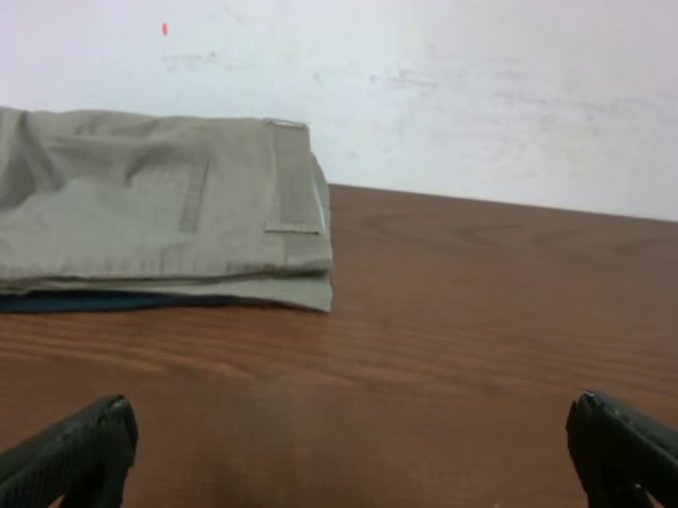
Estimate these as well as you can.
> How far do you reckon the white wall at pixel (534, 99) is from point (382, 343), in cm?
37.2 cm
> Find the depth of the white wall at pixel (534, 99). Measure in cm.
54.1 cm
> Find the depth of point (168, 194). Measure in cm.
39.5 cm
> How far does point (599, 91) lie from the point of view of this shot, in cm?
53.3 cm
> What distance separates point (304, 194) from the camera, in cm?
42.4 cm
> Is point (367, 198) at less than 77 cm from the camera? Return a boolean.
True
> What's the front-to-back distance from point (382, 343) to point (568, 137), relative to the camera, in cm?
20.4 cm
